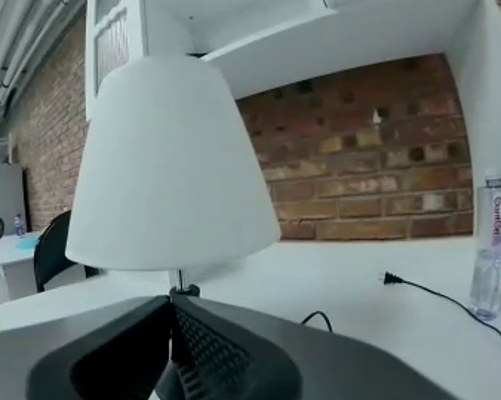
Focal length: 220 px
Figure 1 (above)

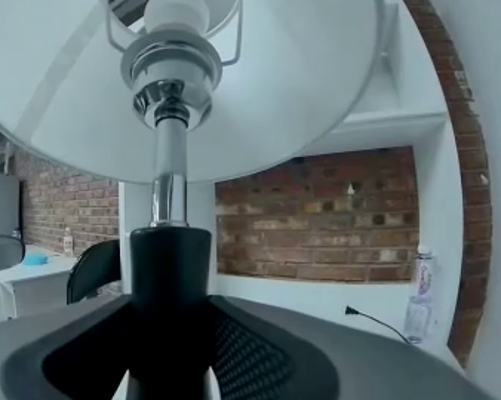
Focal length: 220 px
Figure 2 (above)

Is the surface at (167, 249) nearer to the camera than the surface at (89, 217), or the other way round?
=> the surface at (167, 249)
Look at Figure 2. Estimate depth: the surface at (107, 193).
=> approximately 1141mm
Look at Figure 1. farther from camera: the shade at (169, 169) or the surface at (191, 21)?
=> the surface at (191, 21)
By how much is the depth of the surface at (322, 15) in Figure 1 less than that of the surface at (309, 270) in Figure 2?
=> 511mm
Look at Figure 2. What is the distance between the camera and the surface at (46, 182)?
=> approximately 1400mm
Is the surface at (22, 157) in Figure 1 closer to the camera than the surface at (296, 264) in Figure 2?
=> no
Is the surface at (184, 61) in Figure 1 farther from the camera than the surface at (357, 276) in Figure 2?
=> no
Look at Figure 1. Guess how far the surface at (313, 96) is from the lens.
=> approximately 617mm
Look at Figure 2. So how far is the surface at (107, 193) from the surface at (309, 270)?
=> approximately 1138mm
